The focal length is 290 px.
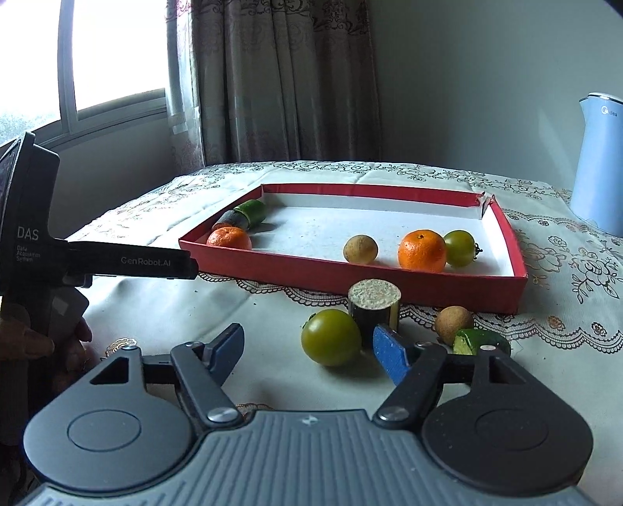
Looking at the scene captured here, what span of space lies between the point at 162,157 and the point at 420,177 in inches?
32.28

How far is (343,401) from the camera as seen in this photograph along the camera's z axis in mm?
147

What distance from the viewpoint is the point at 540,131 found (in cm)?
70.3

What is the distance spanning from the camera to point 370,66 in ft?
3.64

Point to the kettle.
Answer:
[600,164]

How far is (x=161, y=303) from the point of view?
237 mm

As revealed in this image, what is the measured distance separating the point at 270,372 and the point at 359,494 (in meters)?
0.14

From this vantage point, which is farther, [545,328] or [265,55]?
[265,55]

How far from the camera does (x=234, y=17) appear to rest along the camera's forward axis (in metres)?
0.63

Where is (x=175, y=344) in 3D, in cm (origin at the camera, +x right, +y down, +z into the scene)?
(-9.5, 6.1, 18.7)

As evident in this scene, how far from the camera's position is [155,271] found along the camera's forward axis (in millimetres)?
171

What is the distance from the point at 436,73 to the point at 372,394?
4.049ft

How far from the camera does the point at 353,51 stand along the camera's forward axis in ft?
3.48

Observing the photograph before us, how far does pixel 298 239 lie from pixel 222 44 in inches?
30.33

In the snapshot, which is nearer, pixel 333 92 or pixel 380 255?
pixel 380 255

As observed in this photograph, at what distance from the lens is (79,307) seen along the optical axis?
0.532ft

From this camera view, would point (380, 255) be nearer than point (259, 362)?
No

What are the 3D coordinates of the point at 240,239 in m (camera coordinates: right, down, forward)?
(-0.064, -0.019, 0.269)
